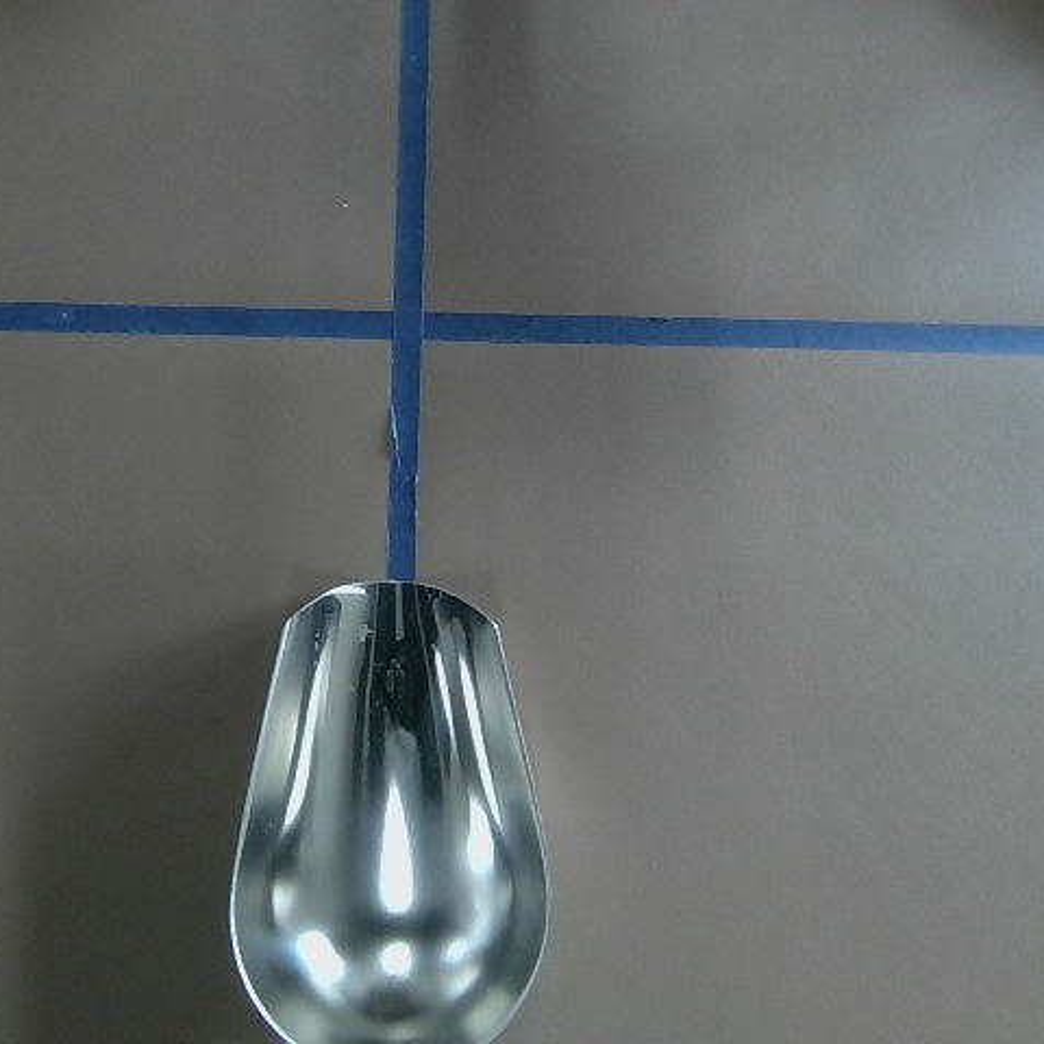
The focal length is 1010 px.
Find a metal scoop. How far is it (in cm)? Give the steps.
Location: (390, 881)
Endpoints: (244, 813), (538, 813)
Size in pixels = 538 - 244 = 294 px
Actual size ~ 9.3 cm
Depth = focal length * actual size / size in pixels = 1010 * 9.3 / 294 = 31.9 cm
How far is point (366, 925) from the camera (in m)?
0.318
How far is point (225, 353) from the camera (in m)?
0.348
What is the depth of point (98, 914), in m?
0.343
